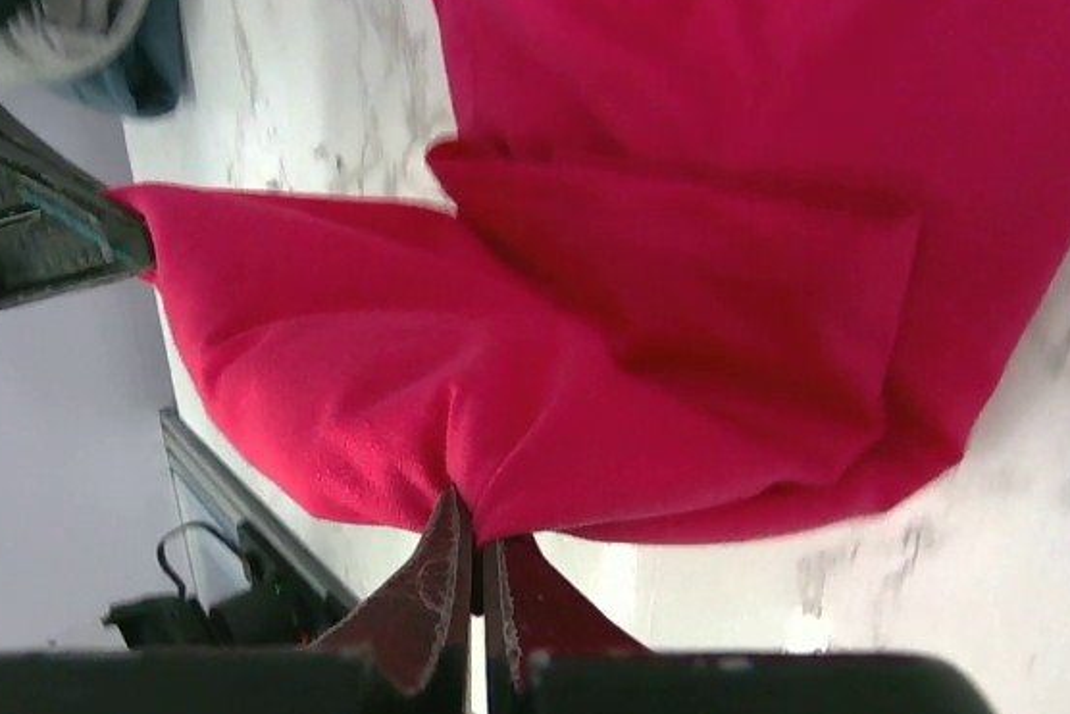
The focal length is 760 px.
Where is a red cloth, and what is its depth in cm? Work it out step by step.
Pixel: (770, 187)
Edge pixels: (156, 242), (1069, 242)
Span in the image = 1069 - 156 = 913 px
Physical span ≈ 22.2 cm
Distance from the camera = focal length * physical span / span in the image = 760 * 22.2 / 913 = 18.5 cm
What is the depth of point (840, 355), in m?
0.19
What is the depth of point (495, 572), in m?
0.10
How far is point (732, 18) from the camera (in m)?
0.20
